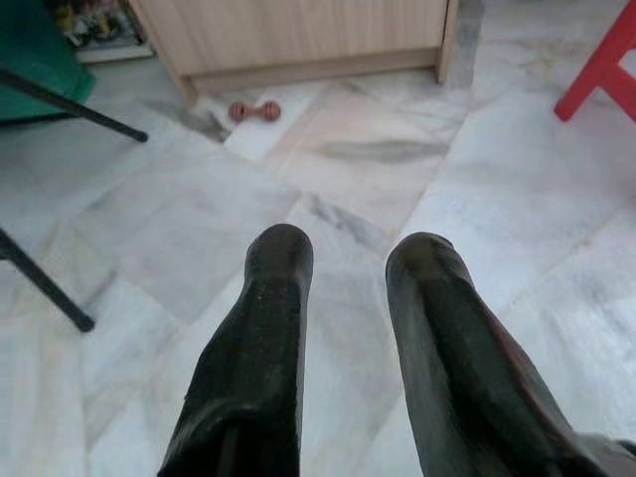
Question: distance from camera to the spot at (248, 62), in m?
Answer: The camera is 0.840 m from the spot at (248, 62).

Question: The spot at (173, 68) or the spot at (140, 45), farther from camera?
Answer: The spot at (140, 45) is further.

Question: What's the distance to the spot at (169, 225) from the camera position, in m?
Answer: Close to 0.788 m.

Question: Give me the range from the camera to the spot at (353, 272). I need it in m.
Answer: The spot at (353, 272) sits about 0.681 m away.

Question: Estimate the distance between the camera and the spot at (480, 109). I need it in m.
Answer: The depth is 0.833 m.

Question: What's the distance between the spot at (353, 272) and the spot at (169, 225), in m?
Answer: That's roughly 0.374 m.

